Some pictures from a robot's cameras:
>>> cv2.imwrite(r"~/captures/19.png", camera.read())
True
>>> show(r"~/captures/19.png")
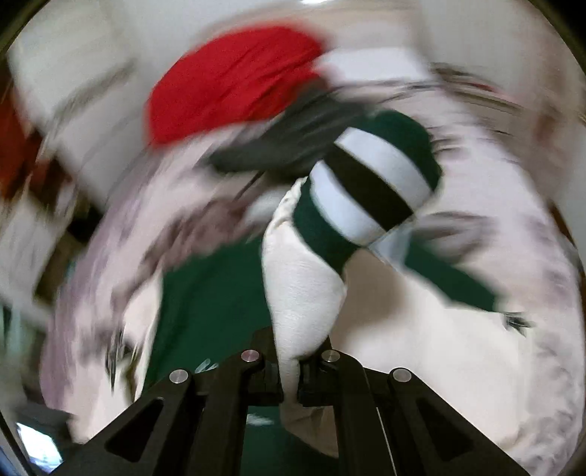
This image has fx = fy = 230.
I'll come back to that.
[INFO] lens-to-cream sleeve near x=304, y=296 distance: 70 millimeters
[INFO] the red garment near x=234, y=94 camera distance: 668 millimeters
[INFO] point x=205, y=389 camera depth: 60 millimeters
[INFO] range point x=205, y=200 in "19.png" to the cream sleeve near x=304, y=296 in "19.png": 448 millimeters
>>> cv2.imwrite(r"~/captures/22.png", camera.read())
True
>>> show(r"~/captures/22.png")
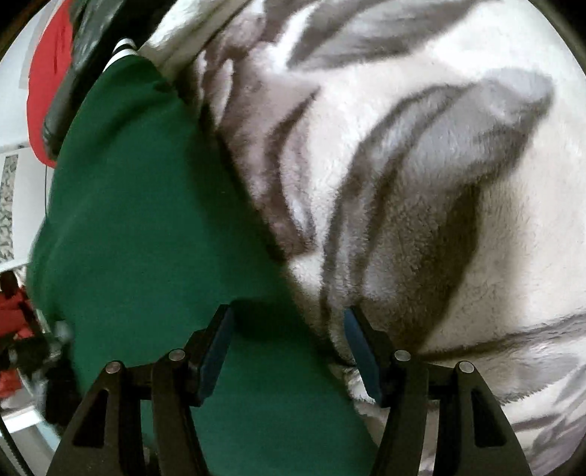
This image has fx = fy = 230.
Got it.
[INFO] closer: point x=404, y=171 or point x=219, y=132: Point x=404, y=171
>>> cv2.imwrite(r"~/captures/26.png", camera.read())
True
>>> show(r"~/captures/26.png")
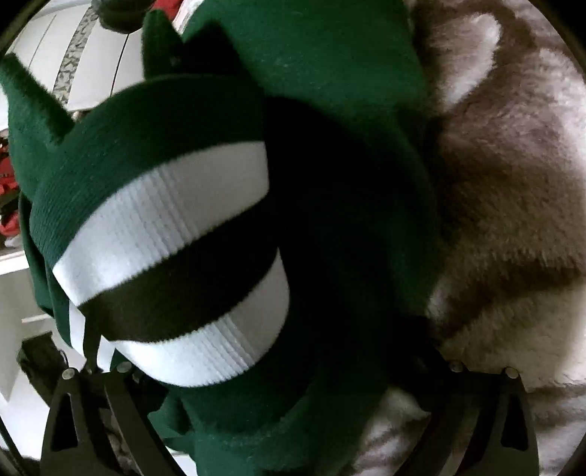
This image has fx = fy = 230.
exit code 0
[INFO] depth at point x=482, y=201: 73 millimeters
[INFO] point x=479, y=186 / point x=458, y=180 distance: 11 millimeters
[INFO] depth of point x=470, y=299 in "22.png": 101 millimeters
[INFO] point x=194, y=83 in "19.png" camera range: 708 millimeters
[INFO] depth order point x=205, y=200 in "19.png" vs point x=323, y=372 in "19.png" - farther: Point x=205, y=200 in "19.png"
